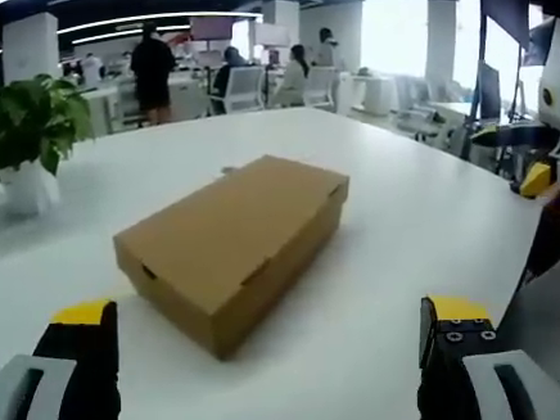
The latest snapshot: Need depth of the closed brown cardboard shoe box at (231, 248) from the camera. 257 mm.
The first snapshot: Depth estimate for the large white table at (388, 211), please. 491 mm.
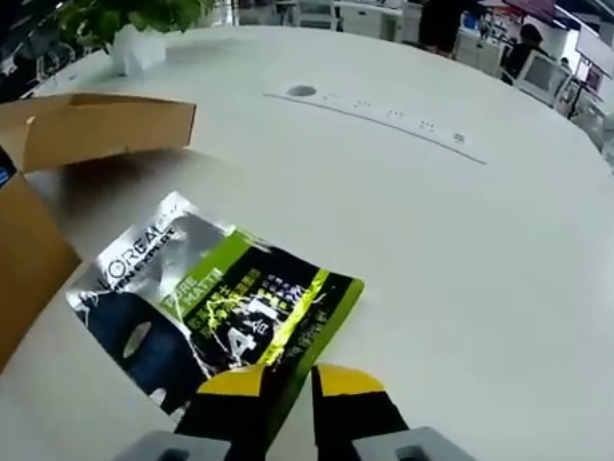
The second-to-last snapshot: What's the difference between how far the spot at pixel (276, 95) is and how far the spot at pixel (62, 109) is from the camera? 2919 mm.
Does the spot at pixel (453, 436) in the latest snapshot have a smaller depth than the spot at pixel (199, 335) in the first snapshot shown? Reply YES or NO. YES.
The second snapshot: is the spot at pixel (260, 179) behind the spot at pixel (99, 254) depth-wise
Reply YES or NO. YES.
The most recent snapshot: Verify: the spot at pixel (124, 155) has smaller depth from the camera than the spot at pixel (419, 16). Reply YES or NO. YES.
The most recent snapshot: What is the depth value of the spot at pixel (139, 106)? 162 mm.
